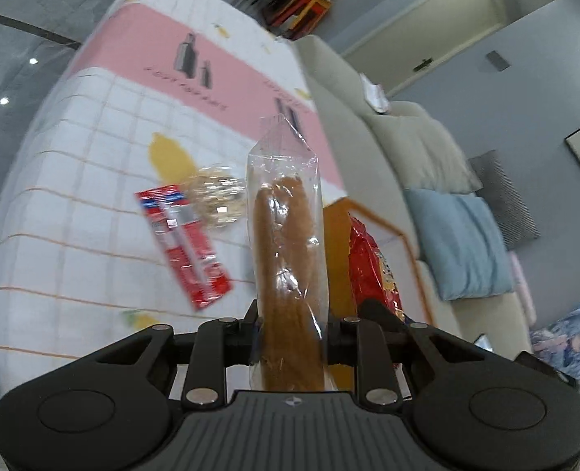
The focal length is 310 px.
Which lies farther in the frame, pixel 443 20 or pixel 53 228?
pixel 443 20

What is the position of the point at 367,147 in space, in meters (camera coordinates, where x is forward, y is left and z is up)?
(1.033, -0.276, 0.312)

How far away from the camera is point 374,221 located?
46.2 cm

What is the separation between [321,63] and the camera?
1084 mm

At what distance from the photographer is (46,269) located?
0.614 ft

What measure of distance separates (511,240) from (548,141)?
596 mm

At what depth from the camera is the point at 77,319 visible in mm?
191

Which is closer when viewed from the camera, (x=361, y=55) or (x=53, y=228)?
(x=53, y=228)

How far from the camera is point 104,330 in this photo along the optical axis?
0.671ft

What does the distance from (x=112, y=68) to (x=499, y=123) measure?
169.6 cm

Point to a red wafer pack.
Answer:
[185, 244]

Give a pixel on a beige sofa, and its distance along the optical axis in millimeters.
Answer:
[354,137], 980 millimeters

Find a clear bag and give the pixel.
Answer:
[289, 256]

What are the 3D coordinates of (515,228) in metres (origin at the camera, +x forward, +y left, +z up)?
(1.067, -0.974, 0.031)

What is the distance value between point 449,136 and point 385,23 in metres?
1.766

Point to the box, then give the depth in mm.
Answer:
(338, 240), 379 mm

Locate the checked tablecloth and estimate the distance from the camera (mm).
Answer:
(86, 166), 251 mm

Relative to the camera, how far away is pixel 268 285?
4.74 inches

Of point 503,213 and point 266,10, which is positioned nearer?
point 503,213

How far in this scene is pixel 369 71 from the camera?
8.681 feet

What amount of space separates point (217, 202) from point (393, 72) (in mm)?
3040

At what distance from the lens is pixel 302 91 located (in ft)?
2.742
